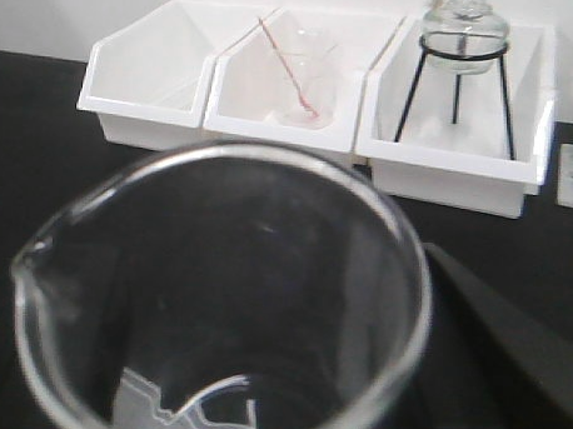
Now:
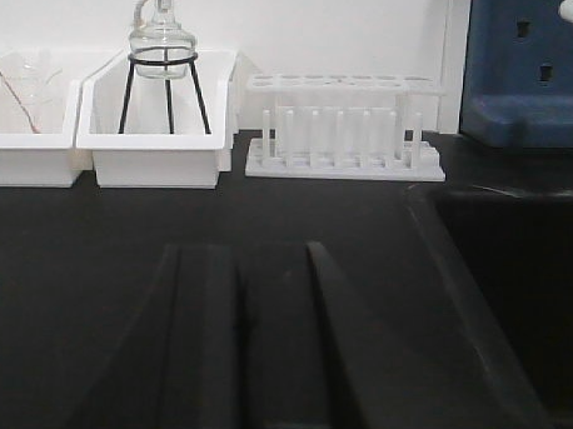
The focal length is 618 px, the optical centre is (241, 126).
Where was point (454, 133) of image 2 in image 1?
out of view
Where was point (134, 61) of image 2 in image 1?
[426, 51]
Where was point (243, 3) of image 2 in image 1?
out of view
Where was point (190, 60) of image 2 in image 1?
[499, 54]
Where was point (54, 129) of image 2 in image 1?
[322, 104]
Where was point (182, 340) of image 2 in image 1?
on the gripper
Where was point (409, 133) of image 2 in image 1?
out of view
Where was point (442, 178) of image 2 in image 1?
out of view
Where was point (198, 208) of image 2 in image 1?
[496, 248]
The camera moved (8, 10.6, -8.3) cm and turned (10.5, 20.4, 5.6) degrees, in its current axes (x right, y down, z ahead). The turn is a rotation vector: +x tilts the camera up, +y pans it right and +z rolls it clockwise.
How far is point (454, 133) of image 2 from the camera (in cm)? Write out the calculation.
In image 1: out of view, so can't triangulate
Depth by eye ≈ 82.2 cm
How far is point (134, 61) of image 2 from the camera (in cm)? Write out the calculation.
In image 1: (426, 51)
Lens distortion: small
Corrected for the turn = (426, 51) rotated by (-10.5, -20.4, -5.6) degrees = (198, 160)
Disparity in y = 160 - 61 = 99 px
Pixels from centre = 160 - 126 = 34 px
Depth = (focal length * move down - pixels from centre * move ahead) / disparity = (618 * 10.6 - 34 * (-8.3)) / 99 = (6550.8 - (-282.2)) / 99 = 6833 / 99 = 69.0 cm
